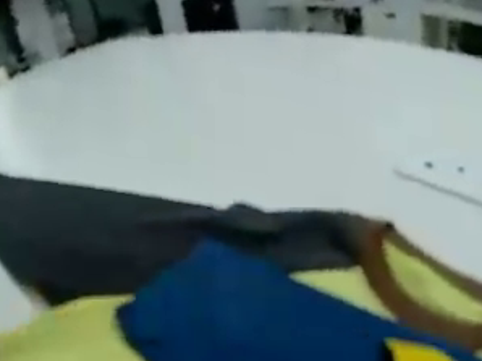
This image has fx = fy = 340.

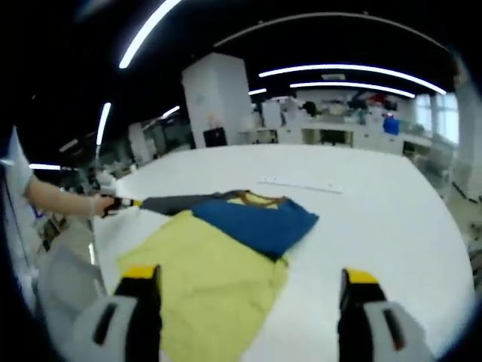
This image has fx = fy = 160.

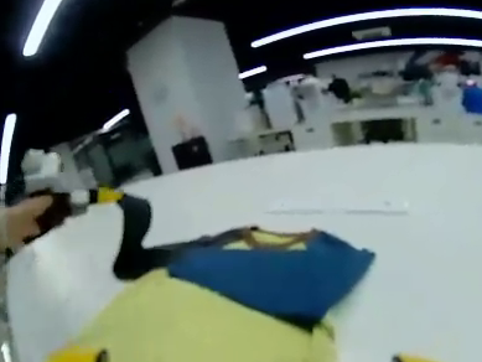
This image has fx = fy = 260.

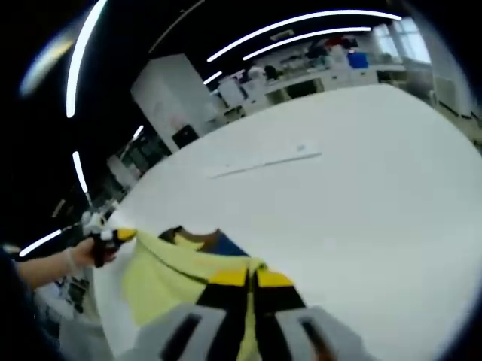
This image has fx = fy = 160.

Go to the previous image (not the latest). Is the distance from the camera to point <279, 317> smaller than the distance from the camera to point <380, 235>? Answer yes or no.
Yes.
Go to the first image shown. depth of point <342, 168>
~30.1 centimeters.
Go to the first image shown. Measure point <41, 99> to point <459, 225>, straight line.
~83.6 centimeters.
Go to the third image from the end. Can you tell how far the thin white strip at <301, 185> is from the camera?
~48.5 centimeters.
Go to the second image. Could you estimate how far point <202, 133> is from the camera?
~299.7 centimeters.
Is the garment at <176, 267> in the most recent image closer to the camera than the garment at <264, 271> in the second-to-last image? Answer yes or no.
Yes.
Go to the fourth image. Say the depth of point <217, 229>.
~24.8 centimeters.
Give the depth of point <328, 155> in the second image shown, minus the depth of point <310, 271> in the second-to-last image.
43.1 centimeters.
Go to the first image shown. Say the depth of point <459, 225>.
~22.1 centimeters.
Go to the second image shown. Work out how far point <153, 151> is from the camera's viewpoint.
~467.1 centimeters.
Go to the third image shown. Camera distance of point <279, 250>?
~38.4 centimeters.
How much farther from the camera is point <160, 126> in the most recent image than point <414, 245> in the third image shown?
228.3 centimeters.
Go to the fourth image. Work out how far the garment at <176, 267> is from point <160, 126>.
~324.2 centimeters.
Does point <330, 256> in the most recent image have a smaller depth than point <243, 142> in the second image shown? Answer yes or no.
Yes.
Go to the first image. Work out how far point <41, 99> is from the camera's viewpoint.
~69.9 centimeters.
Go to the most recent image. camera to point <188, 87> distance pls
~236.0 centimeters.
